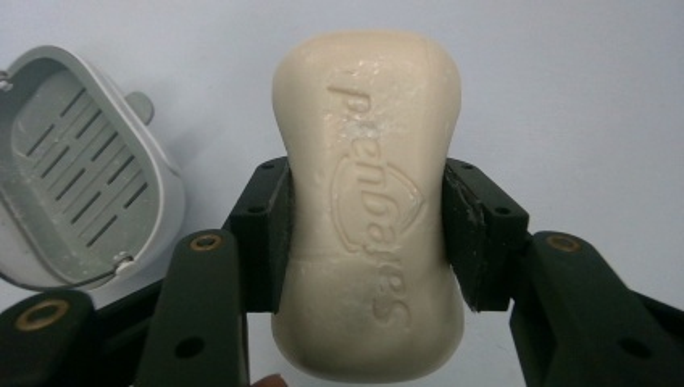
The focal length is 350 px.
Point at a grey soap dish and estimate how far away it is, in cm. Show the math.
Location: (94, 200)
Endpoints: (91, 68), (91, 286)
Size in the image = 286 - 68 = 218 px
Real size ≈ 10.6 cm
Distance from the camera = focal length × real size / size in the image = 350 × 10.6 / 218 = 17.0 cm
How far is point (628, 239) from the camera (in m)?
0.202
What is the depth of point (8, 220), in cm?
17.3
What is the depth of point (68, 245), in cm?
18.4
